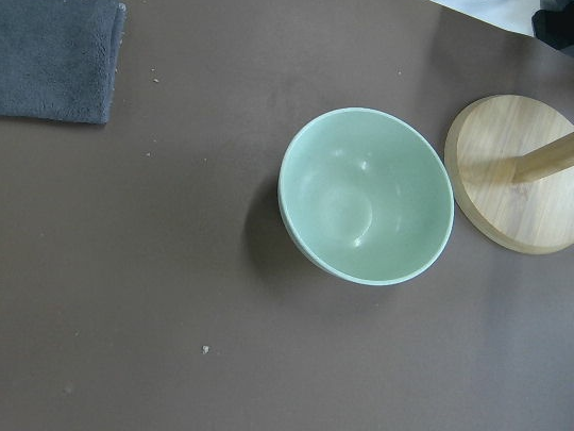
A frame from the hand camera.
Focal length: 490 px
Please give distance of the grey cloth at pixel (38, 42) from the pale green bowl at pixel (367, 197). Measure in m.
0.299 meters
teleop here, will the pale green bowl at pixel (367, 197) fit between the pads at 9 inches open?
yes
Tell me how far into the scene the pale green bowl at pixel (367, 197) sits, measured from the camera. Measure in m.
0.406 meters
